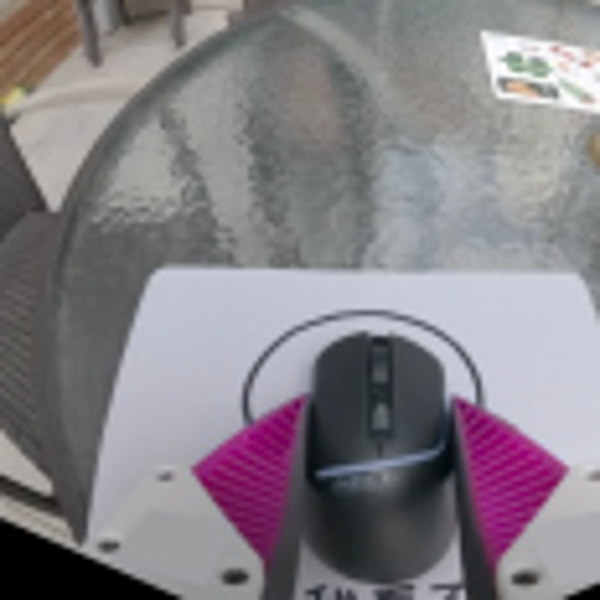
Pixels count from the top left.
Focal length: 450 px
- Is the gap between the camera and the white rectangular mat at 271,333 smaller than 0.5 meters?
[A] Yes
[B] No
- A
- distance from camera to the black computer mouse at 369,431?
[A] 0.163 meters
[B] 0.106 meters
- A
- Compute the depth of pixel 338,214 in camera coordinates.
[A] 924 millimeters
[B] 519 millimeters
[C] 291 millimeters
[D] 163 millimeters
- C
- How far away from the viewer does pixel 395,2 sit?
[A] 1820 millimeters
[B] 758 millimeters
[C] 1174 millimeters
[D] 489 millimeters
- D
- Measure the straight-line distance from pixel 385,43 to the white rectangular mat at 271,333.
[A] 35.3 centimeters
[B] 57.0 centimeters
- A
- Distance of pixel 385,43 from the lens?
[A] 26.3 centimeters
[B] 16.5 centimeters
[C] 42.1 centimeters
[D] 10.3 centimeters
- C
